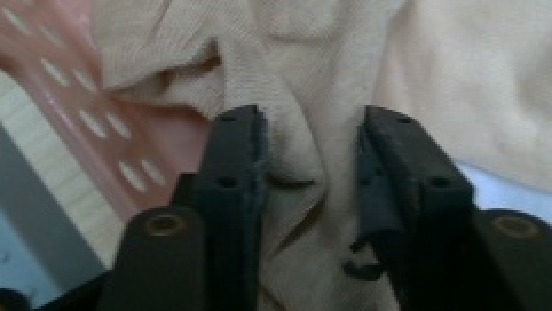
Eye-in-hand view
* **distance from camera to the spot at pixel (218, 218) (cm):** 7.4
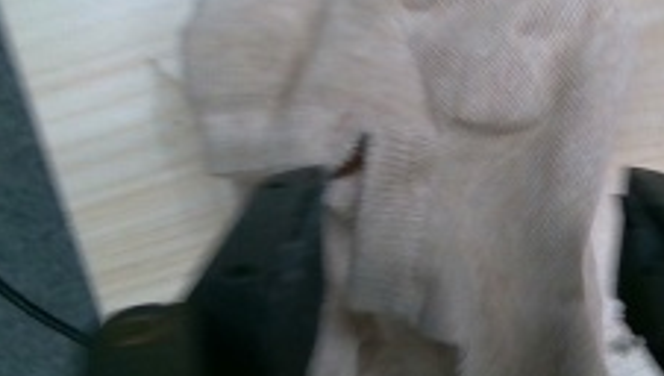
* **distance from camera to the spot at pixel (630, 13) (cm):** 14.7
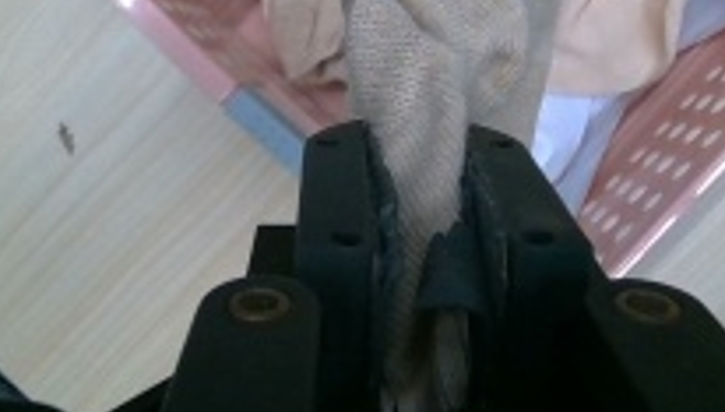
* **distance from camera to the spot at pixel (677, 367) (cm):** 6.6
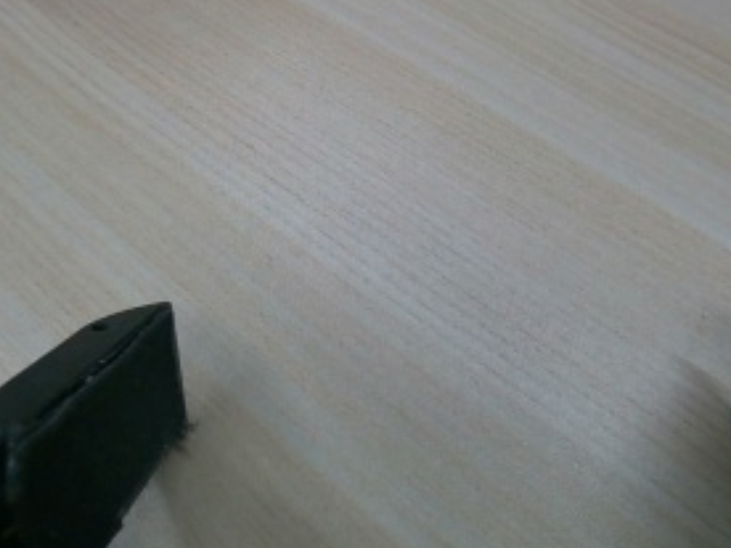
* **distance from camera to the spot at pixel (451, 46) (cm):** 16.3
